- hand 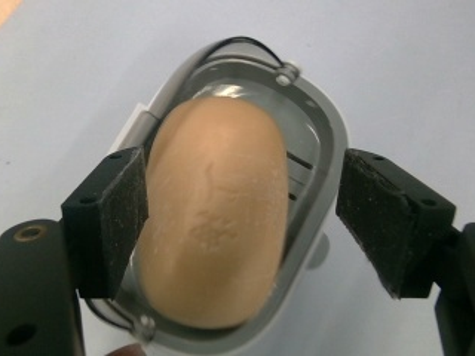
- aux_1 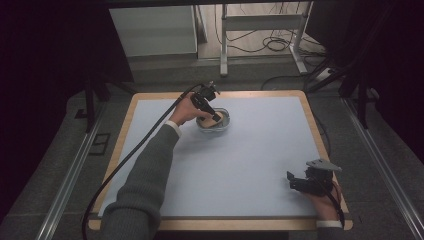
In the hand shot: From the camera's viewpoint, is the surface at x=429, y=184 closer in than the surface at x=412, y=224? no
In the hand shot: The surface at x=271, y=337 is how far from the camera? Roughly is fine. It's roughly 17 cm from the lens.
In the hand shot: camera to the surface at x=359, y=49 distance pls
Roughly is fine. 20 cm.
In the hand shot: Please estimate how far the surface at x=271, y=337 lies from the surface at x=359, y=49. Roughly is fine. That's roughly 17 cm.
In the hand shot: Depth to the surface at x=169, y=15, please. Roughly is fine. 19 cm.
